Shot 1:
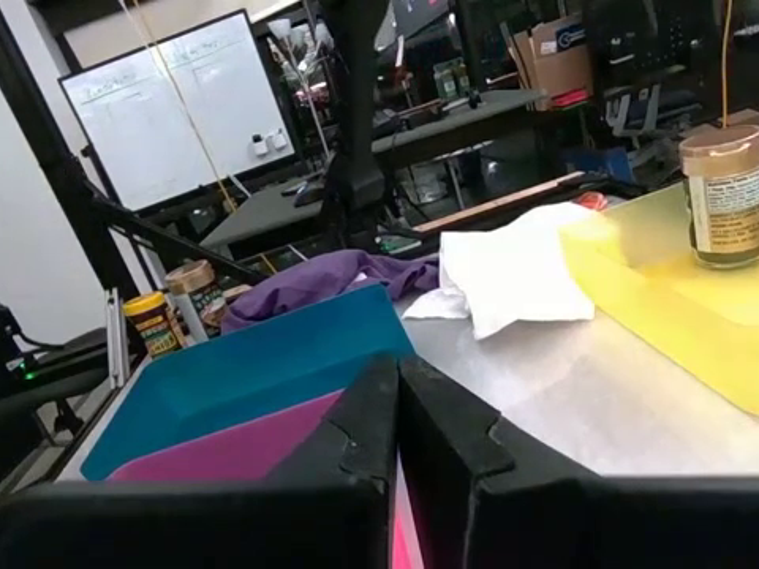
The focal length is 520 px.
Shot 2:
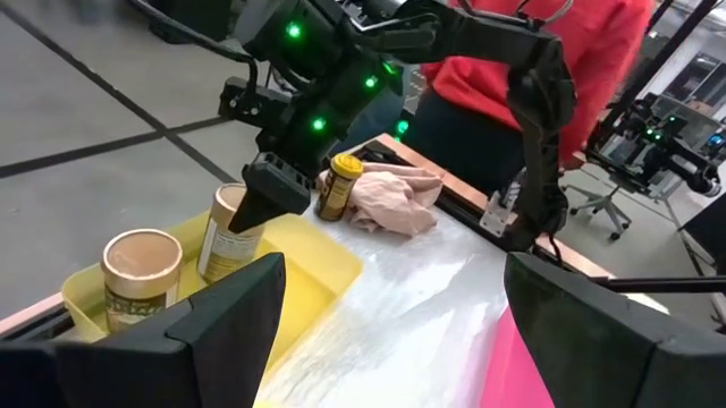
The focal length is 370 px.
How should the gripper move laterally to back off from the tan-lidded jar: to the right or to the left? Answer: Right.
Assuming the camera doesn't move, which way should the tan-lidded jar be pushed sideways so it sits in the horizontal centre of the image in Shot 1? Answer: Left.
